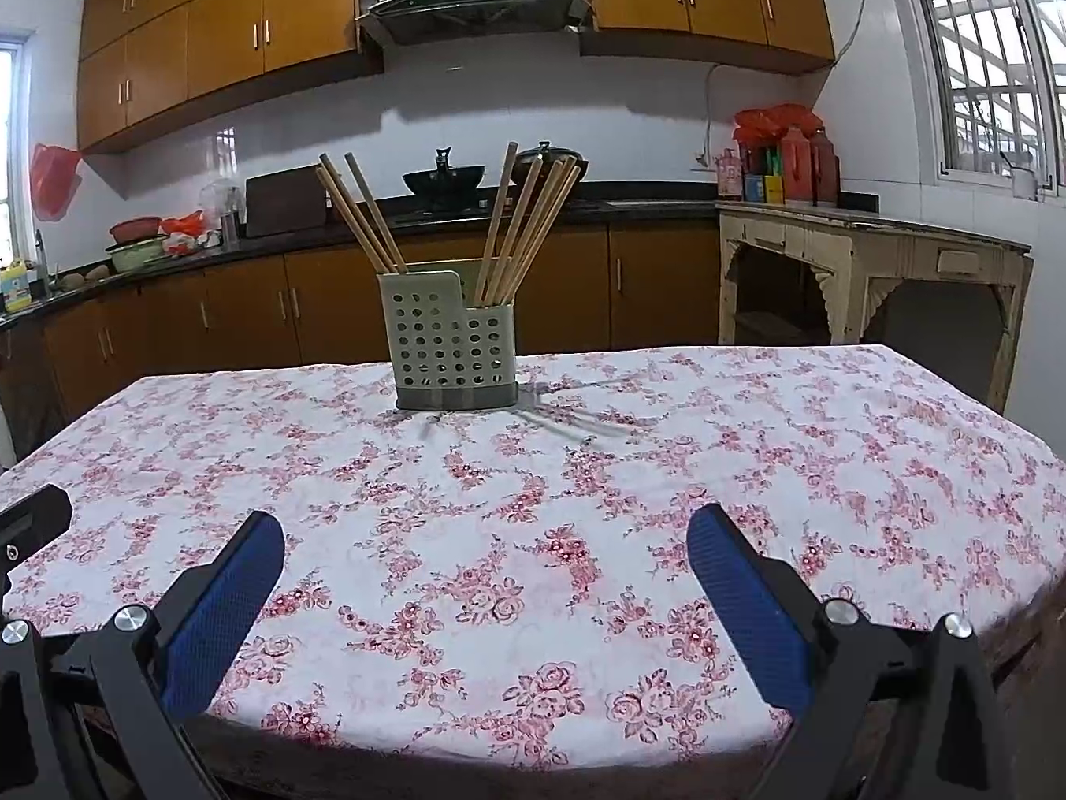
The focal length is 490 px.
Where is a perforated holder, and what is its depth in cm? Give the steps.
Location: (450, 349)
Opposite edges: (389, 341), (514, 330)
Span in pixels = sqrt((514 - 389)^2 + (341 - 330)^2) = 125 px
Actual span ≈ 12.6 cm
Distance = focal length * actual span / span in pixels = 490 * 12.6 / 125 = 49.4 cm
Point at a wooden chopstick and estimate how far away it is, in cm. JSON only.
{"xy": [481, 281], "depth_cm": 44.2}
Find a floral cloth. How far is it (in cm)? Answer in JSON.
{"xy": [489, 634], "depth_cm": 23.2}
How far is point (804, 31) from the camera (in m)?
1.34
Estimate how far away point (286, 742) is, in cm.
16.6
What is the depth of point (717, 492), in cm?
32.7
